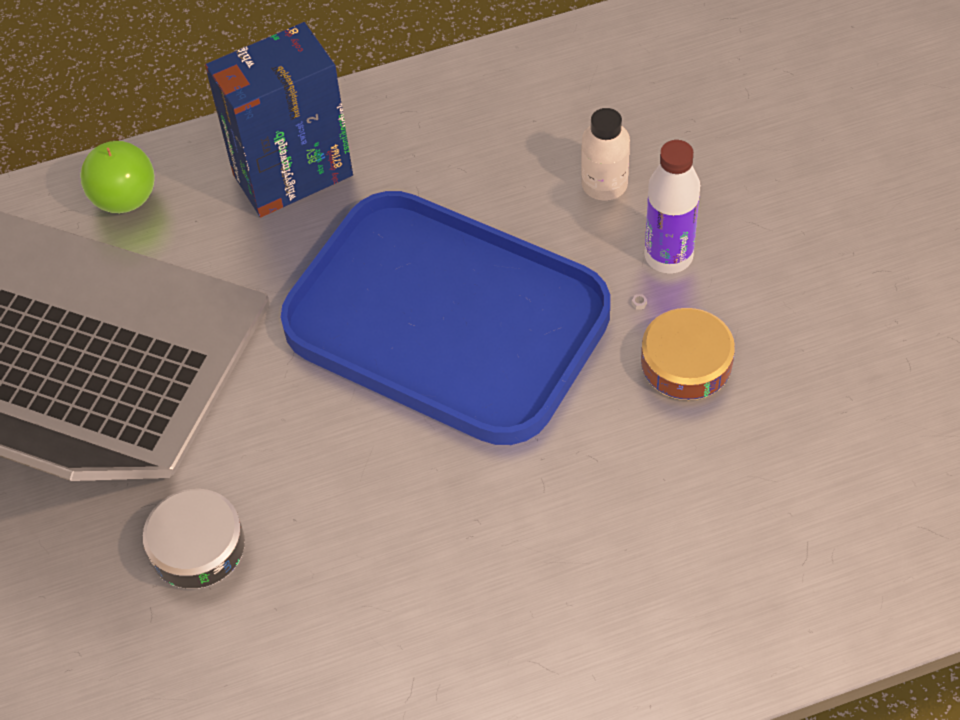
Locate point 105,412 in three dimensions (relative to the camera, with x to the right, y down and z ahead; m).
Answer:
(-0.347, 0.049, 1.589)

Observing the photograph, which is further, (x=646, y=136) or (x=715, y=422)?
(x=646, y=136)

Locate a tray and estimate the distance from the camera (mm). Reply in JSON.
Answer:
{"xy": [447, 316], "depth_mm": 1644}

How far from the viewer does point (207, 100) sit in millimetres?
3004

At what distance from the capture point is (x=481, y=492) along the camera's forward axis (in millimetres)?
1540

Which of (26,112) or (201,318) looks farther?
(26,112)

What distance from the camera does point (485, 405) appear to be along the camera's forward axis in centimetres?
158.7

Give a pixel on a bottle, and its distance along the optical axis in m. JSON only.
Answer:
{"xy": [605, 155], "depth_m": 1.662}

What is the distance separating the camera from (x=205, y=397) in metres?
1.594

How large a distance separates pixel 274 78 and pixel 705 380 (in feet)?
1.606

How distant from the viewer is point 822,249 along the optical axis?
5.486ft

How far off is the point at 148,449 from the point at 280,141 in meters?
0.325

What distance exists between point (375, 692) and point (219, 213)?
54.5 cm

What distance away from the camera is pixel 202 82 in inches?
119.23

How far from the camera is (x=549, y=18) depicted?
73.21 inches

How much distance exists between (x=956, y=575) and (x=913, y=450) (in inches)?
4.98

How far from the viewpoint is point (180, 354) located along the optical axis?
1621 millimetres

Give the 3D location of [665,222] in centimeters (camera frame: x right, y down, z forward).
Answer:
(17.3, -12.8, 160.0)

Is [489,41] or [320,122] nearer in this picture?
[320,122]
